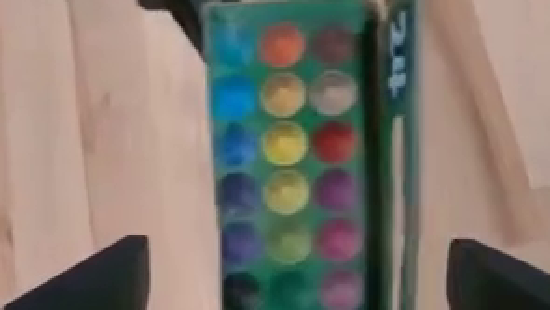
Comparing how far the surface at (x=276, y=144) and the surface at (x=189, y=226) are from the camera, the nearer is the surface at (x=276, y=144).
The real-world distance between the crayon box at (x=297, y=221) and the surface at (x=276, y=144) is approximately 1.5 cm.
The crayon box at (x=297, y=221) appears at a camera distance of 11.5 cm.
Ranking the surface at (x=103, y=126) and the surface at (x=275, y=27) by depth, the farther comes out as the surface at (x=103, y=126).
